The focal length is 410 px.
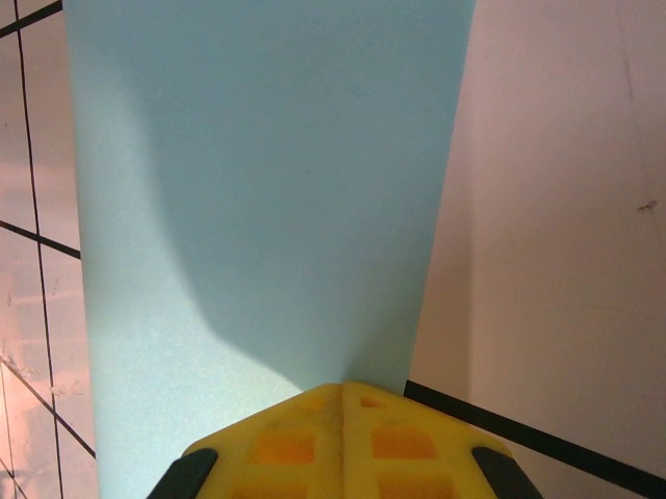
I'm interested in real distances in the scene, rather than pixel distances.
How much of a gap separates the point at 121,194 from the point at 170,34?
59 millimetres

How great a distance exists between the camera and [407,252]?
0.262ft

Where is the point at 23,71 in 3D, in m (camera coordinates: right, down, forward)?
(-0.146, -0.086, 0.192)

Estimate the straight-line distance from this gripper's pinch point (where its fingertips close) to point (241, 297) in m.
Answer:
0.04

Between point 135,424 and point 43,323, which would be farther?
point 43,323

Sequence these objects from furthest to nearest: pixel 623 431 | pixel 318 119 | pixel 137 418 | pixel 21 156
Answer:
pixel 21 156 > pixel 137 418 > pixel 318 119 > pixel 623 431

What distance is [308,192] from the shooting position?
0.09m

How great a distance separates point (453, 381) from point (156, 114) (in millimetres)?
113

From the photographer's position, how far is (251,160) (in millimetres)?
102

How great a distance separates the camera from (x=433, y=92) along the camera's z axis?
0.07 m

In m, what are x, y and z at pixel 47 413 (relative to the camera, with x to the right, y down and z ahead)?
(-0.167, 0.094, 0.239)

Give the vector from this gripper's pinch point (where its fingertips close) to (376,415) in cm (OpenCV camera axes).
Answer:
(0.6, -0.5, -1.9)

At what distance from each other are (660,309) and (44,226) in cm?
23.8

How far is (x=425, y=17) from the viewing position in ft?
0.24

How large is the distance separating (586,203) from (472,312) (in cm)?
2.6

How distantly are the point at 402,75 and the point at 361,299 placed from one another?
0.147ft

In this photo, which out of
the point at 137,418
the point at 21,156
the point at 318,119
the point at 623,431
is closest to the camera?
the point at 623,431

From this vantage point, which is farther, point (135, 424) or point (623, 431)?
point (135, 424)

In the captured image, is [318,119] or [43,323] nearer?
[318,119]

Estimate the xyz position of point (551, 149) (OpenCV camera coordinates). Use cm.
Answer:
(3.4, -1.6, 6.3)

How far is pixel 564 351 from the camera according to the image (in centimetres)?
6.5

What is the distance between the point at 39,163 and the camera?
19.5cm

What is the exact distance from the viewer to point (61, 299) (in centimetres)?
19.9

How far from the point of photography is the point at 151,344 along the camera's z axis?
14.6 centimetres

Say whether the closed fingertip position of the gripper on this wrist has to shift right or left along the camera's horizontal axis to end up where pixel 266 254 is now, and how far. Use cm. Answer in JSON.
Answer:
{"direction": "left", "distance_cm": 1.8}

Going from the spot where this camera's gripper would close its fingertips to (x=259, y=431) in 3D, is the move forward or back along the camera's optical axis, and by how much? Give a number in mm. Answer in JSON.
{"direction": "back", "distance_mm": 23}
